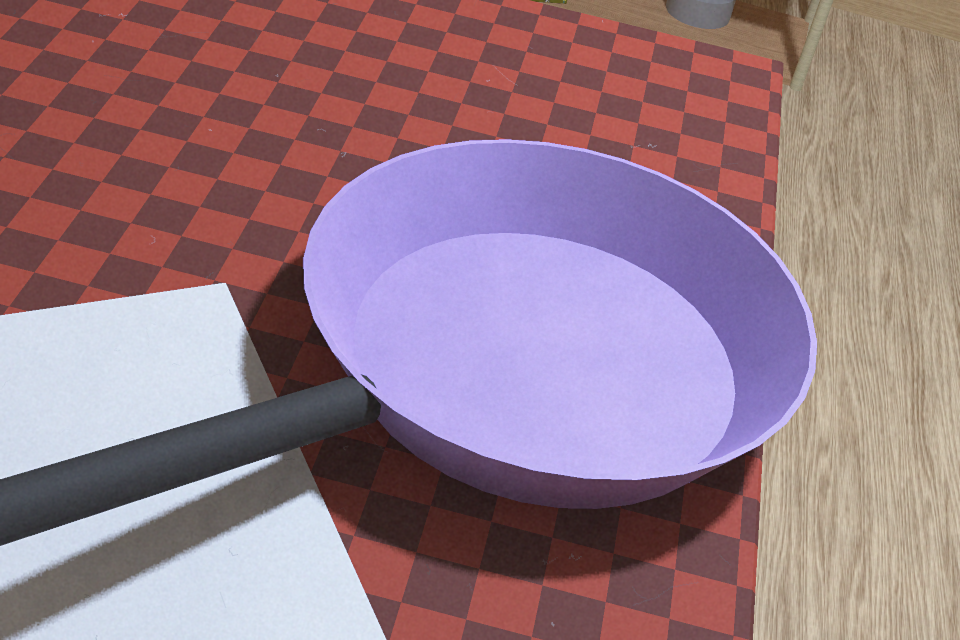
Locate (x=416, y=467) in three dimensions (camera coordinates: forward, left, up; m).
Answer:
(0.606, 0.028, -0.064)

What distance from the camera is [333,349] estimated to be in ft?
1.927

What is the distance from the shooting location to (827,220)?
6.647 feet

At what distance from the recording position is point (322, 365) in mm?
645

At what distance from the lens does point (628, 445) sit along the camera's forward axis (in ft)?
2.073

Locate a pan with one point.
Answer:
(506, 338)

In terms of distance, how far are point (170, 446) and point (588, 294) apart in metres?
0.269

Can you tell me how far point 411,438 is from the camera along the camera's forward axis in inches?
23.15

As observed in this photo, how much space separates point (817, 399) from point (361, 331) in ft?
3.818

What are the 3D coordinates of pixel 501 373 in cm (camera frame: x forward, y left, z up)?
(65.4, -1.0, -2.5)

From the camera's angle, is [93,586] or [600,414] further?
[600,414]

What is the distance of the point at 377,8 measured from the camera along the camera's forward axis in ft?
2.978

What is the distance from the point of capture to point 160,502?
22.28 inches

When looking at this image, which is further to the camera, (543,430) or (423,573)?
(543,430)

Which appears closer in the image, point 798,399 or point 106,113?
point 798,399

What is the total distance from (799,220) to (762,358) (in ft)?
4.574

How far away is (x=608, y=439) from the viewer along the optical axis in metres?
0.633

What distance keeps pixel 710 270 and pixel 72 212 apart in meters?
0.324
